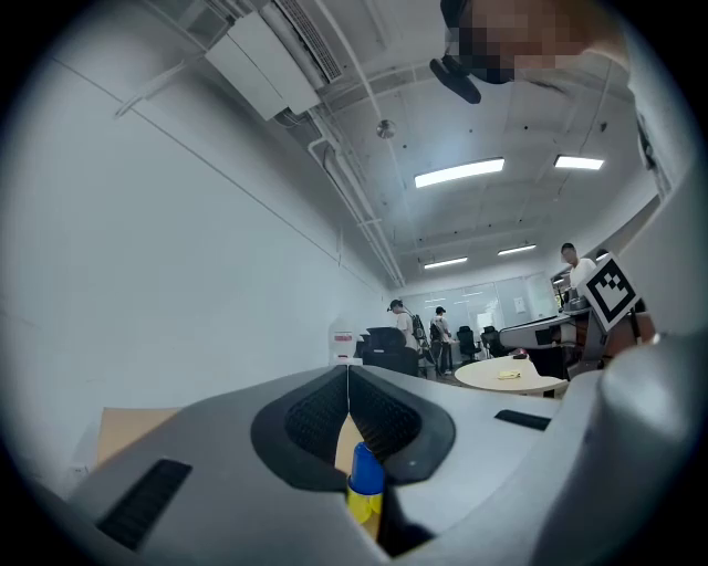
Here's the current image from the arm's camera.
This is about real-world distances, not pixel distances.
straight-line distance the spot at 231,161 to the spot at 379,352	1.84 m.
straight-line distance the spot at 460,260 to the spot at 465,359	2.94 m.
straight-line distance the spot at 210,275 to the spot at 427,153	3.22 m.
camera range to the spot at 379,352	1.16 m.
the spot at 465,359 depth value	4.11 m.
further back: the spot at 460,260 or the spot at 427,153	The spot at 460,260.
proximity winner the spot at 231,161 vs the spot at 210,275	The spot at 210,275.
